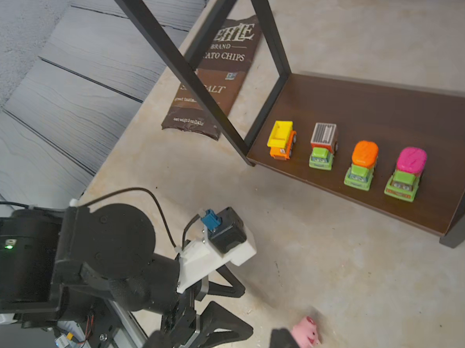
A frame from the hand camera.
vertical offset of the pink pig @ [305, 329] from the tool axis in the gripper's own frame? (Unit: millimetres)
211 down
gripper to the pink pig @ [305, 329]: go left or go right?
right
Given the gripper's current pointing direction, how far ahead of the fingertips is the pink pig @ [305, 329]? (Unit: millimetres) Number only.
153
